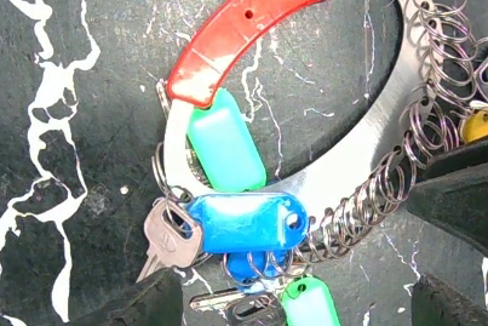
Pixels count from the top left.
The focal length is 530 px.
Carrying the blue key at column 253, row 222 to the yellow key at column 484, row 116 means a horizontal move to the right in the frame.
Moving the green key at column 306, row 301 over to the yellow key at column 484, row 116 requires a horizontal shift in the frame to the right.
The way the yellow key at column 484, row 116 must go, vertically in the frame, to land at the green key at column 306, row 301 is down.
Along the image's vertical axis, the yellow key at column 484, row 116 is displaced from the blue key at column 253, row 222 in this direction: up.
